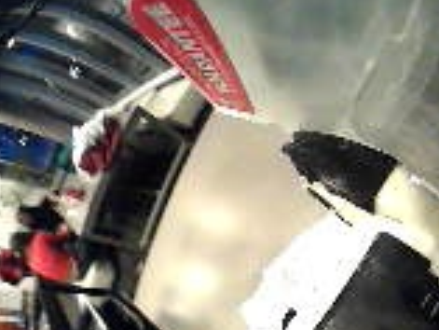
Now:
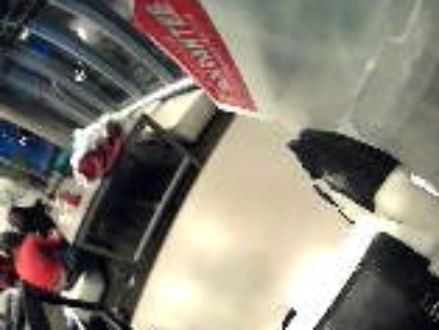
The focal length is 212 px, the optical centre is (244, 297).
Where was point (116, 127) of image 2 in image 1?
[112, 121]
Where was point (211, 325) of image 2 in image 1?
[198, 296]
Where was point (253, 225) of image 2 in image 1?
[230, 205]
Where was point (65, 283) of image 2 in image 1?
[77, 274]
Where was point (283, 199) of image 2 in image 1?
[256, 180]
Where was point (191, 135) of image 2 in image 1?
[187, 121]
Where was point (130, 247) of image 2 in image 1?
[135, 234]
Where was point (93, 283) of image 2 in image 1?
[104, 272]
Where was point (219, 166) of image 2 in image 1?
[202, 154]
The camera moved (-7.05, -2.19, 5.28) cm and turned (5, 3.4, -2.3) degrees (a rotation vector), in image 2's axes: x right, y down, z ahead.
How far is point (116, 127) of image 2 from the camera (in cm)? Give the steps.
In image 1: (112, 121)
Lens distortion: too large to triangulate
Estimated depth ≈ 105.9 cm
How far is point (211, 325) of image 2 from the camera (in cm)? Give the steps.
In image 1: (198, 296)
Lens distortion: small
Without the rotation = (198, 296) rotated by (-5, -3.4, 2.3) degrees = (184, 313)
Shift in x = 184 - 211 = -27 px
Pixels from centre = 184 - 244 = -60 px
Depth = (focal length · move right - pixels from centre · move ahead) / shift = (212 · (-7.05) - (-60) · 5.28) / (-27) = (-1494.6 - (-316.8)) / (-27) = -1177.8 / (-27) = 43.6 cm
